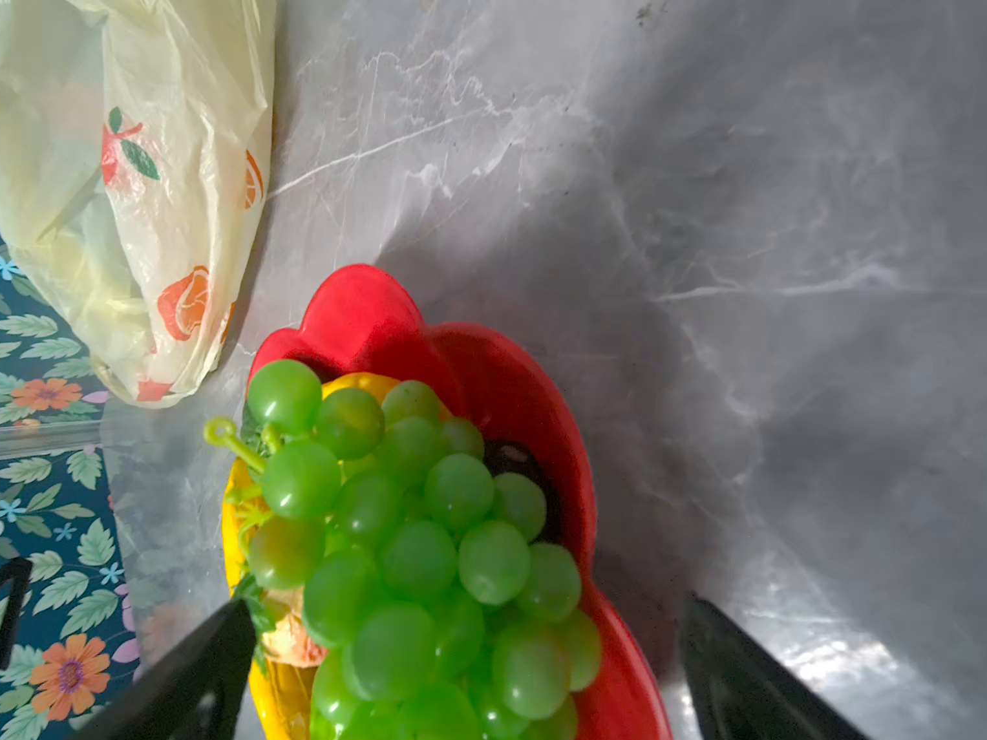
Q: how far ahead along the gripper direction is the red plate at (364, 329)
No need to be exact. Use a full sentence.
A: In the pointing direction, the distance still to close between the jaws and the red plate at (364, 329) is 12 cm.
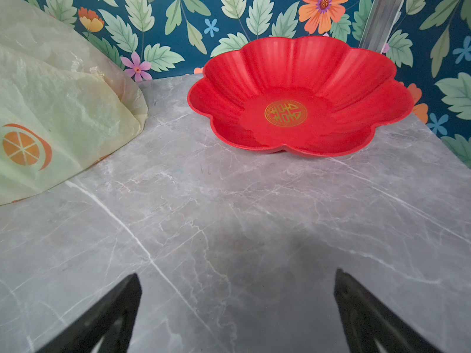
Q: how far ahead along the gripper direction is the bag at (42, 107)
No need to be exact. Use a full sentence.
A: In the pointing direction, the distance still to close between the jaws and the bag at (42, 107) is 14 cm.
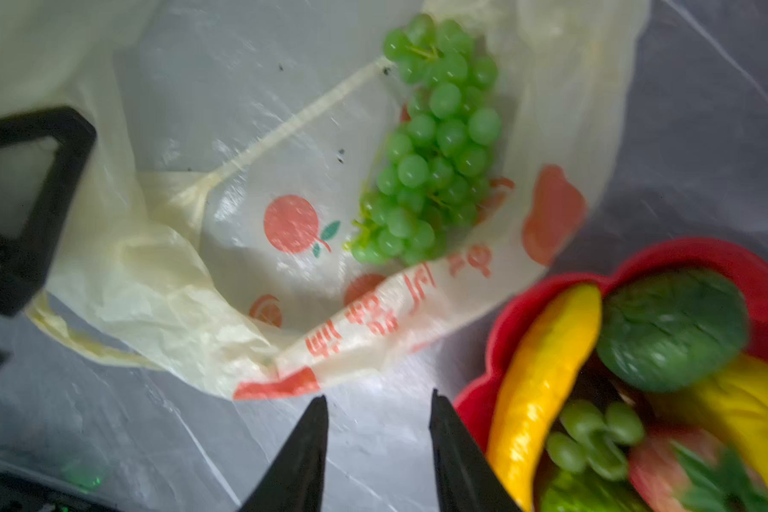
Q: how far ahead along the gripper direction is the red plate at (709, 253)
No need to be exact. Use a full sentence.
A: In the pointing direction, the distance still to close between the jaws and the red plate at (709, 253) is 8 cm.
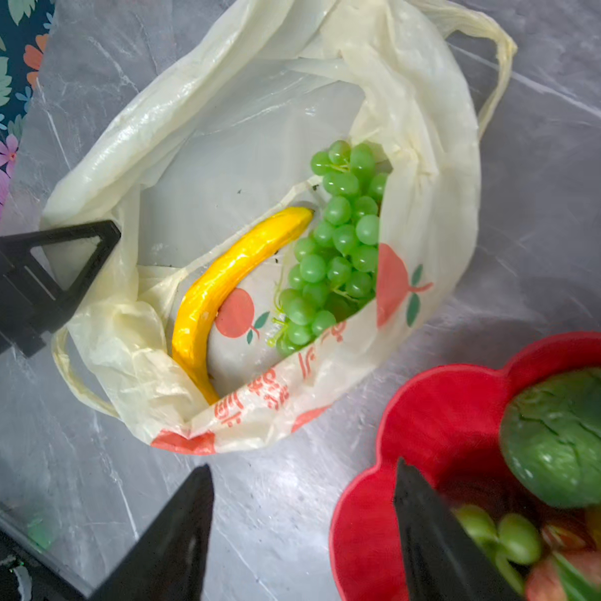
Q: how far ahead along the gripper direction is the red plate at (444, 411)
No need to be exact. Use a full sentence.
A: In the pointing direction, the distance still to close between the jaws and the red plate at (444, 411) is 10 cm.
